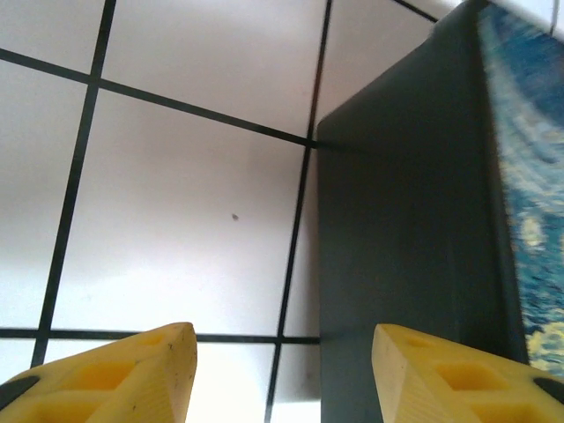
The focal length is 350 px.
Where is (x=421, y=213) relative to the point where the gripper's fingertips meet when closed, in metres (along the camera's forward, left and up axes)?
(0.009, -0.040, 0.034)

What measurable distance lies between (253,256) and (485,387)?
0.113 m

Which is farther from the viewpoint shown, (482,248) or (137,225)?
(137,225)

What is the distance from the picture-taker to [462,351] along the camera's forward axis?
74 millimetres

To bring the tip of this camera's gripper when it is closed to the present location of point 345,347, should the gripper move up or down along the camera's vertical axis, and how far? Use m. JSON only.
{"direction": "down", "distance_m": 0.023}

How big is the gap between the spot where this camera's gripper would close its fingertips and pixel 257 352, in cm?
8.1

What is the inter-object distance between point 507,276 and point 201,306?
0.120m

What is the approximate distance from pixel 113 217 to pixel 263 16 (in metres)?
0.119

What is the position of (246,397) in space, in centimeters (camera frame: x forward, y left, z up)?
(16.5, 1.6, -8.7)

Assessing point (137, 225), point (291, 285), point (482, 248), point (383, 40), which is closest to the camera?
point (482, 248)

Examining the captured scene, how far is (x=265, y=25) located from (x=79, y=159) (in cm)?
10.7

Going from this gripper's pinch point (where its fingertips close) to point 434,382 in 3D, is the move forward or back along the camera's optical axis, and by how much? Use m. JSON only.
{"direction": "back", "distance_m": 0.031}

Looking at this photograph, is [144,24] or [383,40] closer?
[144,24]

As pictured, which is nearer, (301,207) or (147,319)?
(147,319)

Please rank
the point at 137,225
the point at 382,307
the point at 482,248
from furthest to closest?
1. the point at 137,225
2. the point at 382,307
3. the point at 482,248

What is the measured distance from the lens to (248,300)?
0.544 ft

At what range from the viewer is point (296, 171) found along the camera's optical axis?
17.7 centimetres

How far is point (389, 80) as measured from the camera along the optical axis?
12.0cm

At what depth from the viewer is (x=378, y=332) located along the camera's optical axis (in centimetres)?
9.0

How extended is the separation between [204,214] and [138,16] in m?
0.089

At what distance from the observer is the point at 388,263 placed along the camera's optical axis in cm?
11.8

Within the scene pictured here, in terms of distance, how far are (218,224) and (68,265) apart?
6.2 cm

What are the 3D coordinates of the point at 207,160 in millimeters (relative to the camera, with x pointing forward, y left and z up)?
(158, 33, 24)

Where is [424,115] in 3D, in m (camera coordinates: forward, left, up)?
(0.102, -0.042, 0.029)

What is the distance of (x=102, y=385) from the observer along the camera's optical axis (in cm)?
7.2

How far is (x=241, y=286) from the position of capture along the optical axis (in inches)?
6.48

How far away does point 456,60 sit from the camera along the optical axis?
0.091 metres
